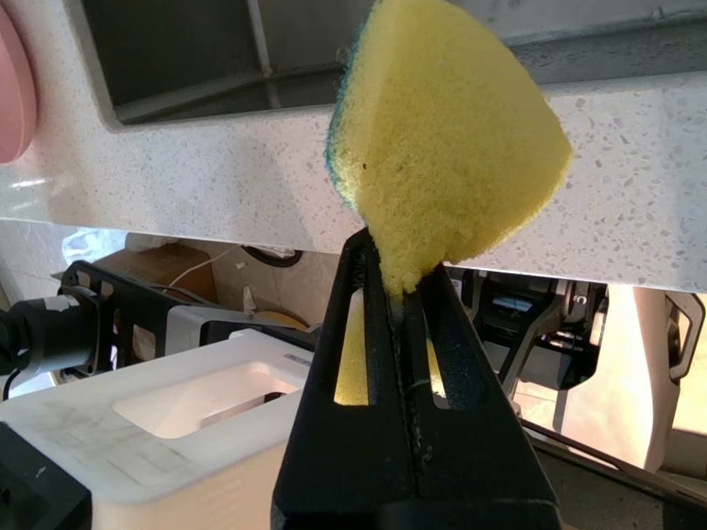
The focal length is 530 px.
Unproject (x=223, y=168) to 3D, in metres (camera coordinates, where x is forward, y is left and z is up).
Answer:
(0.416, 0.102, 0.076)

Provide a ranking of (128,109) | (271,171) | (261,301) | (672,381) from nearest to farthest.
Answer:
(271,171) < (128,109) < (672,381) < (261,301)

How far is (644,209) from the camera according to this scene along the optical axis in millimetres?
259

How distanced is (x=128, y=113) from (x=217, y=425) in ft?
1.090

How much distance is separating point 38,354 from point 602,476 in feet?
1.803

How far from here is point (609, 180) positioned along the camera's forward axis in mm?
263

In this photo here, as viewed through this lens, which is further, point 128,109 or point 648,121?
point 128,109

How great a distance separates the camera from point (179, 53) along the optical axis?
21.40 inches

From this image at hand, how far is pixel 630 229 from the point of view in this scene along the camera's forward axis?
0.266m

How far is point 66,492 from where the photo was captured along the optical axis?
9.83 inches

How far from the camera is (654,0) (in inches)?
15.78

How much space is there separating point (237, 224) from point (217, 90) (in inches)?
9.11

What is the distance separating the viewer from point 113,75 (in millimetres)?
493

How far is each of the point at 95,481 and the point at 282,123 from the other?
24.4 cm

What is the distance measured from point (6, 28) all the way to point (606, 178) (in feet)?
1.799

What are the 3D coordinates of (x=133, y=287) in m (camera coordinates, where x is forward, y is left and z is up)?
(0.594, 0.249, -0.026)

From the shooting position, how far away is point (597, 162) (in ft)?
0.862

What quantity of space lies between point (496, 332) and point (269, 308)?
95.8cm

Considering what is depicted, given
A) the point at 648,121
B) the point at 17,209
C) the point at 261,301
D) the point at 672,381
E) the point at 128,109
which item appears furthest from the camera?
the point at 261,301

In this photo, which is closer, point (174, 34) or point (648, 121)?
point (648, 121)

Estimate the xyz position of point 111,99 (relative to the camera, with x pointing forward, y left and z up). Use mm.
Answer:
(493, 228, 155)

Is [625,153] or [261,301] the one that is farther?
[261,301]

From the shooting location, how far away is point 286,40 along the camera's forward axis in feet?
1.962
